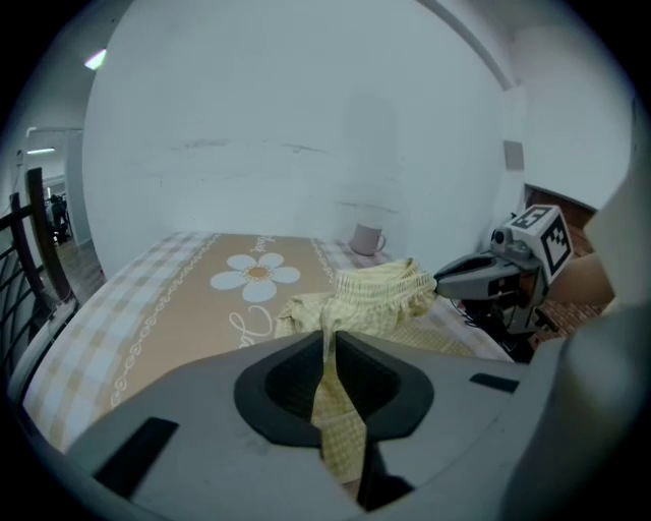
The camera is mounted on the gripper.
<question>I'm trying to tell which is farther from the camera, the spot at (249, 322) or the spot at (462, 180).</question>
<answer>spot at (462, 180)</answer>
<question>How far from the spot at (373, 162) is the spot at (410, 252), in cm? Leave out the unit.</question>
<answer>44.8</answer>
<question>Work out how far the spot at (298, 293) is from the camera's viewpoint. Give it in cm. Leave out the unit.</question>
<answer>26.6</answer>
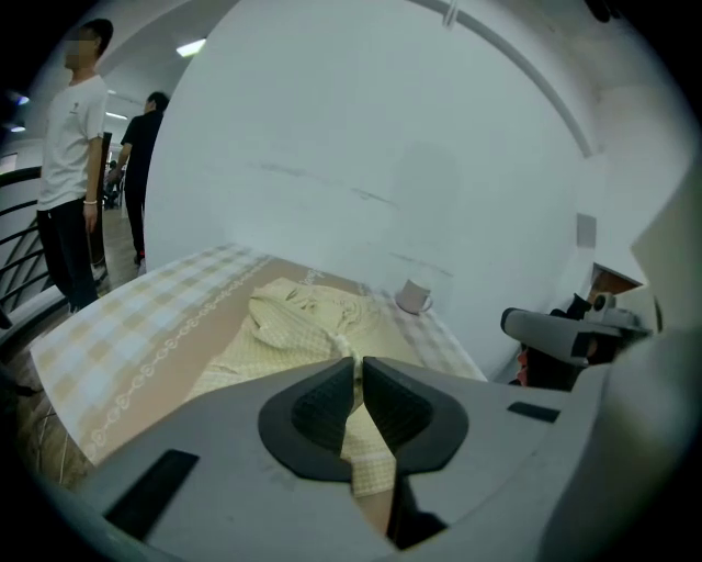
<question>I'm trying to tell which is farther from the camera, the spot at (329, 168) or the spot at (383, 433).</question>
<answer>spot at (329, 168)</answer>
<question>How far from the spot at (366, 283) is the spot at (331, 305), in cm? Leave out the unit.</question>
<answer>24.7</answer>
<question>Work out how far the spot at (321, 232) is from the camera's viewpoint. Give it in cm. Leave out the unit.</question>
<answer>50.8</answer>
